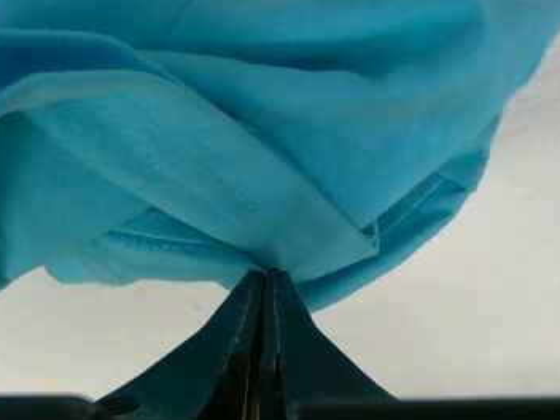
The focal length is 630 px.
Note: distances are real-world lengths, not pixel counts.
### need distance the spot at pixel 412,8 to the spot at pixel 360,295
12.1 cm

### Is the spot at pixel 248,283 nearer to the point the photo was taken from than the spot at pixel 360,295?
Yes

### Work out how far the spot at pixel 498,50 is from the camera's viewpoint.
15.6 cm

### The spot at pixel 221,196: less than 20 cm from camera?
Yes

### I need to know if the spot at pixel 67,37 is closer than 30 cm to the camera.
Yes

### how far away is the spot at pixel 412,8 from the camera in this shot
15.2 cm

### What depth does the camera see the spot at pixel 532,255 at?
23.2 cm

